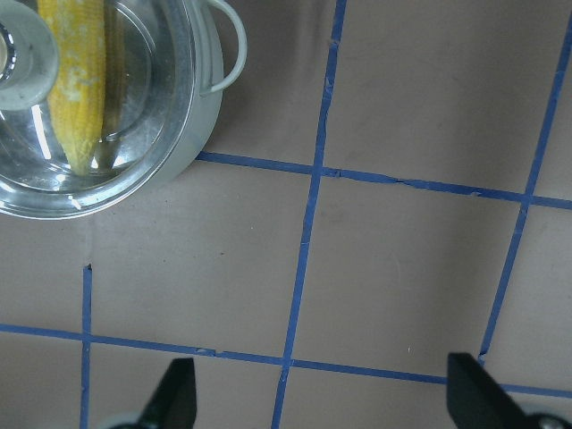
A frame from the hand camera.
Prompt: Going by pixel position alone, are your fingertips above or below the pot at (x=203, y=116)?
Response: below

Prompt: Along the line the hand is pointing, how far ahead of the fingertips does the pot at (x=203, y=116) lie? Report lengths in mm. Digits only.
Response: 206

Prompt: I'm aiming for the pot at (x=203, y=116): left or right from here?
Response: left

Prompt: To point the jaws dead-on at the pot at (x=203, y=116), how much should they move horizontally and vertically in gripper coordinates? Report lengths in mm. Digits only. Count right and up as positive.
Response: [-84, 119]

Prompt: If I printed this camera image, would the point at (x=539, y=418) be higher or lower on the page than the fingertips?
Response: lower

